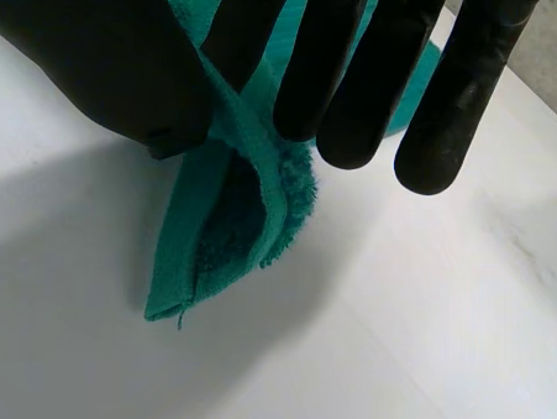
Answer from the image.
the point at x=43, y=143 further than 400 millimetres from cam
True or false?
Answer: False
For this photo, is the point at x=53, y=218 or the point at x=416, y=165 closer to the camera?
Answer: Closer: the point at x=416, y=165
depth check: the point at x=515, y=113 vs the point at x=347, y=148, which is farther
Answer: the point at x=515, y=113
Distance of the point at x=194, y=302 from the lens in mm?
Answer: Somewhere near 146 millimetres.
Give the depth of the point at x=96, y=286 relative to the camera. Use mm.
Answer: Its depth is about 136 millimetres.
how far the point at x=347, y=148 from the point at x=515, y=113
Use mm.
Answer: Looks like 430 millimetres.
